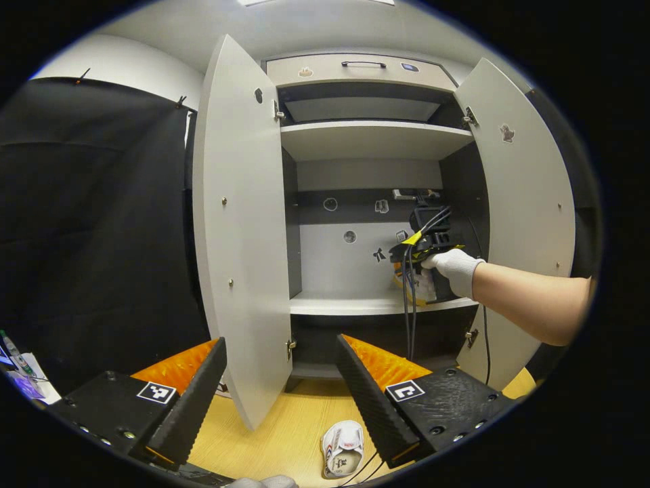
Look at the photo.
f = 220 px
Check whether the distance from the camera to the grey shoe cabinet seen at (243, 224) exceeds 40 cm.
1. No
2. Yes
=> 1. No
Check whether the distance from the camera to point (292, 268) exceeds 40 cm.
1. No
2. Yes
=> 2. Yes
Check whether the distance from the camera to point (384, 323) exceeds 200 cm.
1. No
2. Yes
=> 1. No
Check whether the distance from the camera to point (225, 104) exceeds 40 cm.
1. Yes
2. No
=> 2. No
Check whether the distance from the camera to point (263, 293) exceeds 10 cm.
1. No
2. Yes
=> 2. Yes
